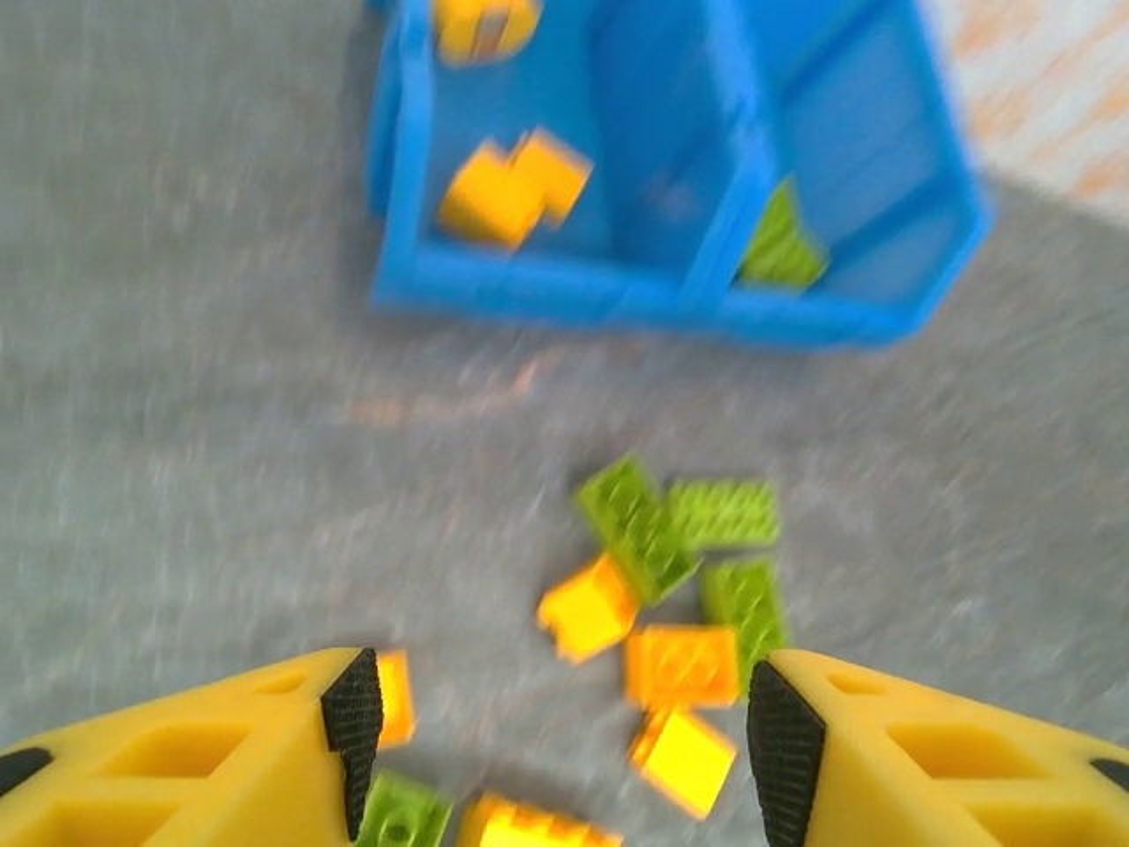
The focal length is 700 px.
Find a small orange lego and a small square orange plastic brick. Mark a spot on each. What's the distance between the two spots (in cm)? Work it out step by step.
Small orange lego: at (680, 754), depth ≈ 31.2 cm
Small square orange plastic brick: at (680, 666), depth ≈ 32.0 cm
Offset in the image plane ≈ 3.7 cm
Depth offset = 32.0 − 31.2 = 0.8 cm
Total distance = √(offset in the image plane² + depth offset²) = √(3.7² + 0.8²) = 3.8 cm
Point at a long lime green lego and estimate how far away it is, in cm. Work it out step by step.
Pixel: (621, 502)
Edges: (603, 472), (675, 587)
Apparent span = √((675 − 603)² + (587 − 472)²) = 136 px
Actual span ≈ 6.5 cm
Depth = focal length × actual span ÷ apparent span = 700 × 6.5 ÷ 136 = 33.5 cm
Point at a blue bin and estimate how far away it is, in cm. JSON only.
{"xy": [695, 101], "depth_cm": 32.6}
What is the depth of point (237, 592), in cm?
27.8
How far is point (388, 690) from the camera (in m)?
0.28
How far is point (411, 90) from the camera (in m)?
0.25
